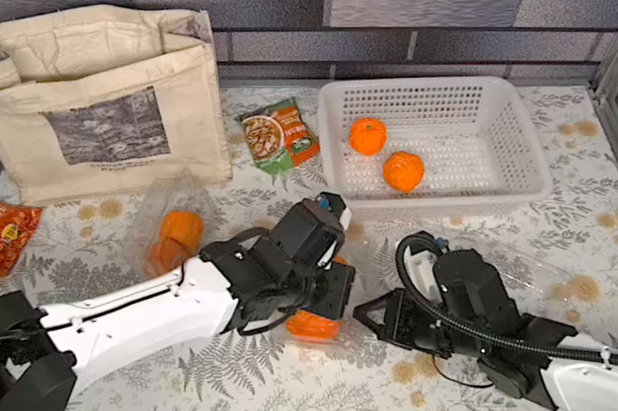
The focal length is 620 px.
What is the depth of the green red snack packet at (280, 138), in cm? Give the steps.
Edges: (266, 108), (295, 167)
Physical size ≈ 12.7 cm
Apparent size = √((295 − 266)² + (167 − 108)²) = 66 px
Distance from the camera = focal length × physical size / apparent size = 620 × 12.7 / 66 = 119.3 cm
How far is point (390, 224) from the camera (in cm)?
103.7
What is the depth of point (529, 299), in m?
0.949
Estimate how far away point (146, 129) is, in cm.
97.8
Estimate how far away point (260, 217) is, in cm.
104.0
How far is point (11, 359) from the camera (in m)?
0.509
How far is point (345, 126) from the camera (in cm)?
114.5
